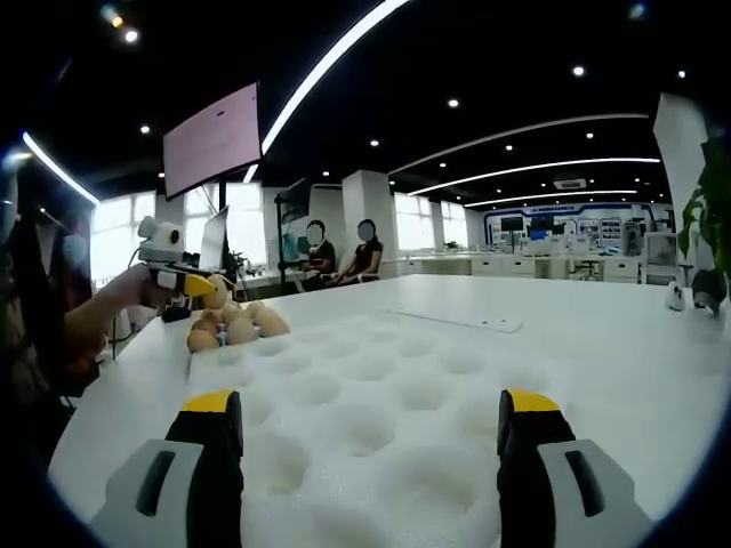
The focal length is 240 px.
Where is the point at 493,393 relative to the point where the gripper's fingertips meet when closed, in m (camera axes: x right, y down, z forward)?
(0.069, 0.016, 0.001)

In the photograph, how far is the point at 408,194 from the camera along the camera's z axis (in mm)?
5942

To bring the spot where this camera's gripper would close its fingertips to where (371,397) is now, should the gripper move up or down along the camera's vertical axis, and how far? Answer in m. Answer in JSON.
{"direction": "down", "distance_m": 0.021}

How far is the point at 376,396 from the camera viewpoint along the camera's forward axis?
149 mm

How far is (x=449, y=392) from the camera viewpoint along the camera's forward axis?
5.61 inches

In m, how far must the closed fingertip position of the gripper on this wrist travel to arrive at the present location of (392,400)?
0.027

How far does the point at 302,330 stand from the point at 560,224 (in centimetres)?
671.7

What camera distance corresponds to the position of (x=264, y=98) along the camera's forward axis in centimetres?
201.6

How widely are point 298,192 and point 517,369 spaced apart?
6.694ft

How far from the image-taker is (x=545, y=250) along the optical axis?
2083mm

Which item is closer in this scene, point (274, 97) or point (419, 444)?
point (419, 444)

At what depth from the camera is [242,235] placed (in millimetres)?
4317

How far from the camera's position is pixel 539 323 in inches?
12.30

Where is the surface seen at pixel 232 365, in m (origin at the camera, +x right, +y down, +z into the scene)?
(-0.131, 0.080, 0.195)

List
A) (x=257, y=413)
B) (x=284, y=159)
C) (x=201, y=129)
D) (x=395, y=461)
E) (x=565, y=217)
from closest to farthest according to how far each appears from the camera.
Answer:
1. (x=395, y=461)
2. (x=257, y=413)
3. (x=201, y=129)
4. (x=284, y=159)
5. (x=565, y=217)

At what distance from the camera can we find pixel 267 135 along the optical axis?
250.4cm

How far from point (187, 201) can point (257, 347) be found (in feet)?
17.349

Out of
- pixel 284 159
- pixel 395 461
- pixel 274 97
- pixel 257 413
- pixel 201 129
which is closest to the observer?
pixel 395 461

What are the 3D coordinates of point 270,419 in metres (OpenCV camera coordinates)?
(-0.061, 0.085, 0.123)

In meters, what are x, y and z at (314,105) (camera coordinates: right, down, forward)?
(-0.708, -2.302, 2.460)

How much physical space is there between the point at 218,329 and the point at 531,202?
7.526 m

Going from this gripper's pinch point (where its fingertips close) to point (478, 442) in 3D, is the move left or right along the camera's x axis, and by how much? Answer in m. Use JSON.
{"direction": "right", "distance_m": 0.041}

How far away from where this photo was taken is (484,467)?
0.071 m

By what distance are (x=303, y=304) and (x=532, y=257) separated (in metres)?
2.372

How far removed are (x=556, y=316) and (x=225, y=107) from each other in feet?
4.064

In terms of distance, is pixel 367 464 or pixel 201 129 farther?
pixel 201 129

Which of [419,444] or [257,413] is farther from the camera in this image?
[257,413]
